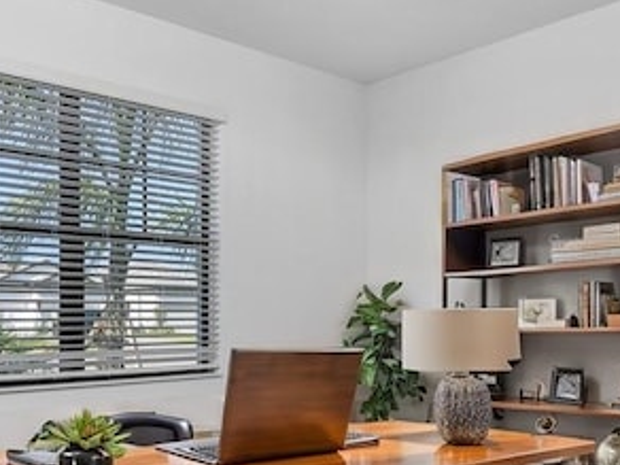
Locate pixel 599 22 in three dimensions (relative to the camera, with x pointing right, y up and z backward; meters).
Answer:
(1.49, 1.09, -4.31)

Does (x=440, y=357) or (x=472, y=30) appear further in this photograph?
(x=472, y=30)

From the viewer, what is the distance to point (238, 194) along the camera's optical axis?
4.45m

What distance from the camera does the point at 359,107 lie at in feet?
17.6

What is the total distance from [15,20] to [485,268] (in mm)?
2833

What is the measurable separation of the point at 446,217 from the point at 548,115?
83cm

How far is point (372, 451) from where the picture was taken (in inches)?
88.4

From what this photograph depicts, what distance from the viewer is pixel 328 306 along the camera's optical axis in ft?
16.2

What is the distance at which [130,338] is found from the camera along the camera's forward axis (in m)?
3.81

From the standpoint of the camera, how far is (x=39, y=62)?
3536 millimetres

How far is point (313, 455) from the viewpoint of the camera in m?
2.12

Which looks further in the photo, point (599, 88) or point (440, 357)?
point (599, 88)

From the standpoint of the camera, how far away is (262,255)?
4.55 metres

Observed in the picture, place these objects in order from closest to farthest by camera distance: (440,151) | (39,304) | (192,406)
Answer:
(39,304), (192,406), (440,151)

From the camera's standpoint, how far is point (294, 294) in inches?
186

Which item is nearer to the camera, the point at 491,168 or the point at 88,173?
the point at 88,173

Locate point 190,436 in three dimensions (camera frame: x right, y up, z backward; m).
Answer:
(-0.47, -0.80, -2.75)

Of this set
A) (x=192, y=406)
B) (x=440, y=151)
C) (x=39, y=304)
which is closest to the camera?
(x=39, y=304)

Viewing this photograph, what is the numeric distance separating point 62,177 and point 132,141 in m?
0.50

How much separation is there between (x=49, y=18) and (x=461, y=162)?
7.60ft

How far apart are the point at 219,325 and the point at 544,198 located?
6.15ft

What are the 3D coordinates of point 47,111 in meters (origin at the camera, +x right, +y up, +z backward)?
(-1.32, 0.61, -3.57)

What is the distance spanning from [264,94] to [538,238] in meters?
1.83
